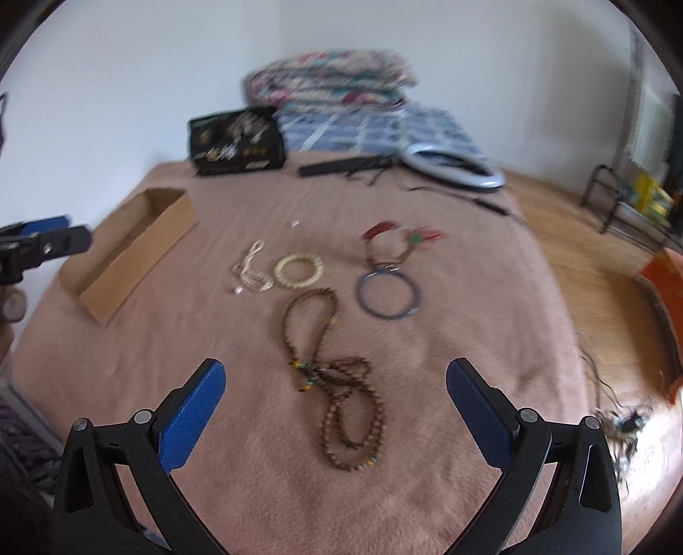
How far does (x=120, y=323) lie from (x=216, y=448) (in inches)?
9.11

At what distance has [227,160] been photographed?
0.520 m

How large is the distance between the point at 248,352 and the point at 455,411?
208 mm

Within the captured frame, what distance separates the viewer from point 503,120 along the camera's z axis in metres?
1.151

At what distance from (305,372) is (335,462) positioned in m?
0.089

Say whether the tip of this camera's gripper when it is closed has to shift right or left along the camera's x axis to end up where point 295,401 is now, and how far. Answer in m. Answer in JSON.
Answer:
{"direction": "left", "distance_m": 0.038}

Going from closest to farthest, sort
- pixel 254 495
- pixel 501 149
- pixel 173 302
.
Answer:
pixel 254 495, pixel 173 302, pixel 501 149

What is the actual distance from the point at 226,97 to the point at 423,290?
1.145 m

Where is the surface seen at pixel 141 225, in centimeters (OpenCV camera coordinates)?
(-39.6, -11.9, 41.6)

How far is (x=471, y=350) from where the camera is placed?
0.789 feet

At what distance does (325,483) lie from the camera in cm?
16.6

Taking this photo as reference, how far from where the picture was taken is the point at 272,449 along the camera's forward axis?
0.185 metres

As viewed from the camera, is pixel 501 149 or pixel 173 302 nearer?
pixel 173 302

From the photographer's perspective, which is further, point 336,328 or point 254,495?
point 336,328

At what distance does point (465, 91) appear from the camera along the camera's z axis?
1.100 m

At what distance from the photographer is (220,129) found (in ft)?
1.574

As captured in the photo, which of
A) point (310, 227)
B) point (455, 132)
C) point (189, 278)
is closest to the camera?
point (189, 278)

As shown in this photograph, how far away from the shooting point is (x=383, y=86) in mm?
880

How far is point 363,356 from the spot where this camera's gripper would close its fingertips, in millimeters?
123

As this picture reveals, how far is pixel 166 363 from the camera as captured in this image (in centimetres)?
23.6

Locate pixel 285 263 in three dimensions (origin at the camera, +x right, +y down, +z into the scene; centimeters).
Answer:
(-6.5, -2.6, 33.2)

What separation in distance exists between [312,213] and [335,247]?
95 mm

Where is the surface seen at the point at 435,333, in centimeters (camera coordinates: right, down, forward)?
(10.4, 5.2, 25.7)

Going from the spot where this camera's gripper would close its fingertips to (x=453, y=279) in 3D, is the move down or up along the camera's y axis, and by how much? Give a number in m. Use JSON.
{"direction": "up", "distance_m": 0.042}

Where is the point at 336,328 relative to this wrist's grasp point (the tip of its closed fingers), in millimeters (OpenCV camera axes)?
(-1, 9, 138)

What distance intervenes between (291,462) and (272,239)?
29.0 cm

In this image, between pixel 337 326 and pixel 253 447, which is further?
pixel 337 326
